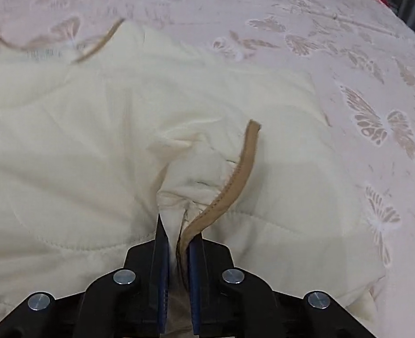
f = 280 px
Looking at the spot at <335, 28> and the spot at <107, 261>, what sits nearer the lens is the spot at <107, 261>.
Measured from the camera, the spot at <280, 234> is 13.1 cm away.
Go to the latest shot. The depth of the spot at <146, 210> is 13.3 cm.
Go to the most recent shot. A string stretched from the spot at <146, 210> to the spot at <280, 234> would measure 6.7 cm.
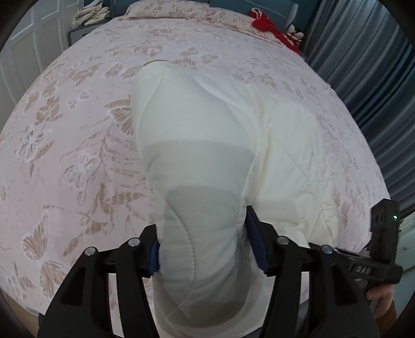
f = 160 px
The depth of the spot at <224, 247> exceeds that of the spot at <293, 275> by 4.1 cm.
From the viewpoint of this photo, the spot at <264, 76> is 49.2 cm away.
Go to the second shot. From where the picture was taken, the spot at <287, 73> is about 60.8 cm away.
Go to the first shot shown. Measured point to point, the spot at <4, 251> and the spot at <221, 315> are 10.3 cm apart.
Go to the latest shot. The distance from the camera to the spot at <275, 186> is 16.7 cm.
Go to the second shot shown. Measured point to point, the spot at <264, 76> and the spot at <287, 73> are 24.8 cm apart.
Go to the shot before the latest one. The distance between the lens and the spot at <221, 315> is 6.9 cm.
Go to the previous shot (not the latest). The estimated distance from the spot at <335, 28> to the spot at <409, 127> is 28.1 cm.
